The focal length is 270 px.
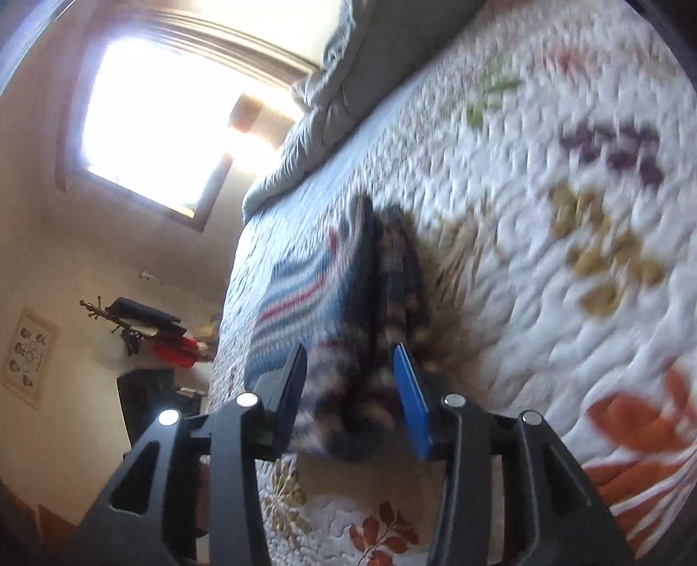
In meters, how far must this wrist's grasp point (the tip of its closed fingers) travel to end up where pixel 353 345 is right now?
0.021

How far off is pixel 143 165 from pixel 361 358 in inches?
100.65

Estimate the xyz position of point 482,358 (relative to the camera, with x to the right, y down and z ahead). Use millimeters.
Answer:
(73, 40, 131)

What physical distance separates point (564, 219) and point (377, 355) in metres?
0.135

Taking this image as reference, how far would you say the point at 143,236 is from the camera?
2019 millimetres

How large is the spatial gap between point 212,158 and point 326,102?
161.8 cm

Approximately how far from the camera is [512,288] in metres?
0.130

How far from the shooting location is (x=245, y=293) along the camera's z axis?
1.036m

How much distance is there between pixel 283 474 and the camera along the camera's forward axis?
0.273 metres

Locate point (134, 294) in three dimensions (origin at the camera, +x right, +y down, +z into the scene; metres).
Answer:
(-2.315, 0.100, 2.185)

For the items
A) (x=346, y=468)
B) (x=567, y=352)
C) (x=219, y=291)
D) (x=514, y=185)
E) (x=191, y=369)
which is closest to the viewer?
(x=567, y=352)

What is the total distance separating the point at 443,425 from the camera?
6.9 centimetres

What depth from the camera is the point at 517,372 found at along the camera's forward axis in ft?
0.362

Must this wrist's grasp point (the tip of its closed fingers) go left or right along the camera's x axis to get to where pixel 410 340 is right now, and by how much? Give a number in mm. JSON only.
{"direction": "right", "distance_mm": 38}

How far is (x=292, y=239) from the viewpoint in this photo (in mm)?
710

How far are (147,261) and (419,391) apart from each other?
304.3 cm

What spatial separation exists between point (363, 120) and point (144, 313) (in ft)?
7.261

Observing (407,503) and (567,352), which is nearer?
(567,352)

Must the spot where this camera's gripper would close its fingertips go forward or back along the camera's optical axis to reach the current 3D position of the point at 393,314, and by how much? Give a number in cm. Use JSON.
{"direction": "forward", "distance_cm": 3.7}

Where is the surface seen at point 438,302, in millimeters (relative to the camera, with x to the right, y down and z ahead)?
(61, 12, 179)

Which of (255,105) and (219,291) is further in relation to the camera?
(219,291)

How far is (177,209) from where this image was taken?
6.360 ft

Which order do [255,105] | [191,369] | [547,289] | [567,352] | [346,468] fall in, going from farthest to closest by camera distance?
[191,369] → [255,105] → [346,468] → [547,289] → [567,352]

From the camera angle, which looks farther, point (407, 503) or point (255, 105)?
point (255, 105)

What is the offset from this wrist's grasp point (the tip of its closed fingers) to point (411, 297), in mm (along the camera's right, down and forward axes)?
(42, -28, 52)

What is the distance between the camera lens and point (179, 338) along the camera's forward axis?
199.2 cm

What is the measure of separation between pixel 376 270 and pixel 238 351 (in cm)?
72.2
